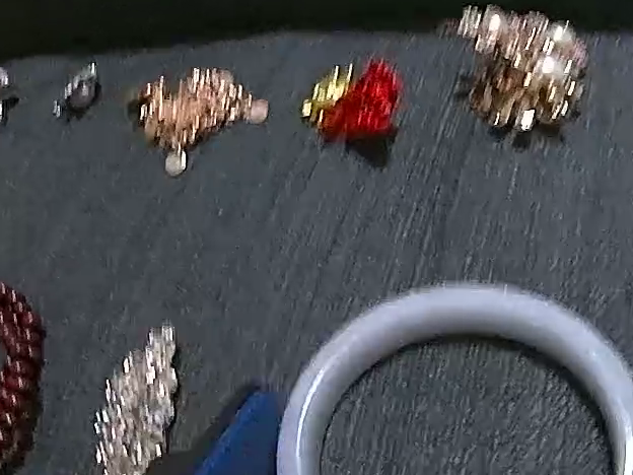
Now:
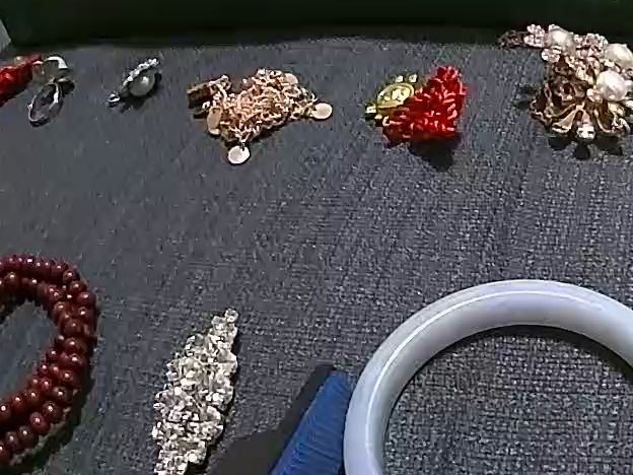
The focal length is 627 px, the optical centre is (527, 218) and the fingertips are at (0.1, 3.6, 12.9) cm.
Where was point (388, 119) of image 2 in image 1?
[322, 118]
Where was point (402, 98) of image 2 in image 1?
[336, 97]
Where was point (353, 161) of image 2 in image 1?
[289, 164]
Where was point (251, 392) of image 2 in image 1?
[192, 410]
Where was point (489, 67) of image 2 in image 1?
[427, 57]
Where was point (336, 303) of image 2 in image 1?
[274, 314]
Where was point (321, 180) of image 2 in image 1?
[257, 185]
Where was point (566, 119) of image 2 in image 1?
[504, 109]
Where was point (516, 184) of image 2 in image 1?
[454, 180]
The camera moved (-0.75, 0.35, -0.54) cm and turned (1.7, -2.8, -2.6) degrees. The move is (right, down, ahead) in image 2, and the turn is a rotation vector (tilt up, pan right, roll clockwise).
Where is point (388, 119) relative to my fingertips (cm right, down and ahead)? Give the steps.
Same point in image 1: (322, 118)
Lens distortion: too large to triangulate
Estimated depth: about 17.9 cm
Right of the camera: about -4.1 cm
Down from the camera: about -2.9 cm
Offset = (right, down, depth) - fingertips = (-4.1, -2.9, 17.9) - (0.1, 3.6, 12.9) = (-4.2, -6.5, 5.0) cm
Between the fingers? no
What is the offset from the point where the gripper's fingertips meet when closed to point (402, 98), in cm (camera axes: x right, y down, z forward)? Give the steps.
Same point in image 1: (336, 97)
Lens distortion: too large to triangulate
Estimated depth: about 17.8 cm
Right of the camera: about -3.7 cm
Down from the camera: about -3.5 cm
Offset = (right, down, depth) - fingertips = (-3.7, -3.5, 17.8) - (0.1, 3.6, 12.9) = (-3.8, -7.1, 4.9) cm
Between the fingers? no
